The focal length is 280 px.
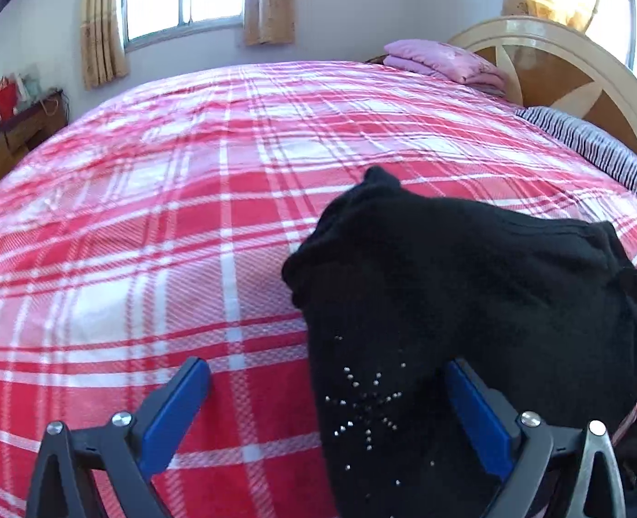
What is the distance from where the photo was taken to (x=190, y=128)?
0.331 meters

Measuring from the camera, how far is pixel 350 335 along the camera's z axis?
10.6cm

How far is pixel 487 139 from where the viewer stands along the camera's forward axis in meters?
0.382

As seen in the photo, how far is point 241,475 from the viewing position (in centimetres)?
8.2

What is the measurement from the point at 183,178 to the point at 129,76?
2305mm

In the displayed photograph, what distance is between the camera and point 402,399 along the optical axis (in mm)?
93

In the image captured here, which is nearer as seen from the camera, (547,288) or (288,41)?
(547,288)

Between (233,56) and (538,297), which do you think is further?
(233,56)

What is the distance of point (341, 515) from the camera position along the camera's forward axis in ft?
0.224

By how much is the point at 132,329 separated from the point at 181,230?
78 mm

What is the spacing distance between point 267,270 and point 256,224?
4.3 centimetres

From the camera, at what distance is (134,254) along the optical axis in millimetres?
158

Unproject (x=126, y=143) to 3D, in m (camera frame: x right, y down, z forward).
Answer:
(-0.284, -0.176, 0.317)

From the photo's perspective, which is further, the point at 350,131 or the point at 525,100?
the point at 525,100

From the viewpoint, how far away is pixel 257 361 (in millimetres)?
117

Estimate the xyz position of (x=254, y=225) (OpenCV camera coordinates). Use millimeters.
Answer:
(-42, -22, 180)

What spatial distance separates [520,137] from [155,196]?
690mm

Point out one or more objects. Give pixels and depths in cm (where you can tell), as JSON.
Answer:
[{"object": "striped pillow", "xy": [597, 149]}, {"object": "wooden headboard", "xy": [575, 62]}, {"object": "folded pink blanket", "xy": [442, 62], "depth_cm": 94.1}]
